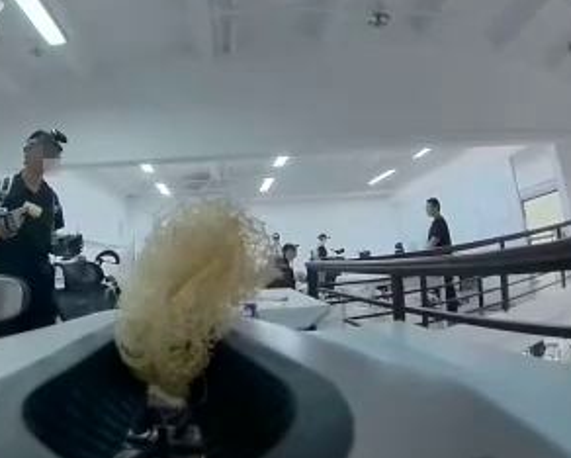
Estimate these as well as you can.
Does the surface at x=394, y=79 lie farther from the camera than the surface at x=116, y=124?
(A) No
(B) Yes
B
Judge whether the surface at x=198, y=8 lies more than 1.6 meters away from the camera.
(A) Yes
(B) No
A
If you stretched a string from the surface at x=198, y=8 straight to the surface at x=116, y=124, how long would it be?
(A) 1.6 meters
(B) 7.2 meters
(C) 0.8 meters
(D) 3.4 meters
A
Camera distance of the surface at x=394, y=306?
(A) 0.9 meters
(B) 3.1 meters
(C) 6.0 meters
(D) 1.6 meters
D
Guess how far the surface at x=71, y=65 is from the lens.
(A) 1.4 meters
(B) 2.3 meters
B
What depth would a depth sensor at the camera report for the surface at x=317, y=79?
(A) 21.5 meters
(B) 11.6 meters
(C) 3.4 meters
(D) 6.3 meters
C
Tell me the distance from the viewpoint to the surface at x=186, y=130.
(A) 4.6 meters
(B) 3.0 meters
B
Length of the straight line joining the surface at x=71, y=65 and the surface at x=317, y=79?
(A) 2.1 meters
(B) 3.0 meters
(C) 4.2 meters
(D) 1.5 meters
B
